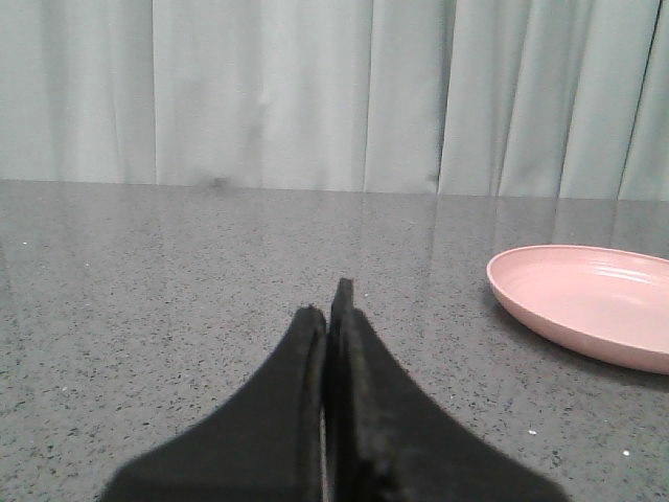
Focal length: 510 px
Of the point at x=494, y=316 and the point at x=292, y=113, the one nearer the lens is the point at x=494, y=316.
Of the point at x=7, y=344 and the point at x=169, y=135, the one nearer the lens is the point at x=7, y=344.
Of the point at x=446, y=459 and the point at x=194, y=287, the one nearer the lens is the point at x=446, y=459.
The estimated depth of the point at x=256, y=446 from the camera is 2.5 inches.
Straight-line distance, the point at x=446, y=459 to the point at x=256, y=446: 0.9 inches.
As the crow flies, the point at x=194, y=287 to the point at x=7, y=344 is 5.5 inches.
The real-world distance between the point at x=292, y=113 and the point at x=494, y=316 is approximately 18.9 inches.
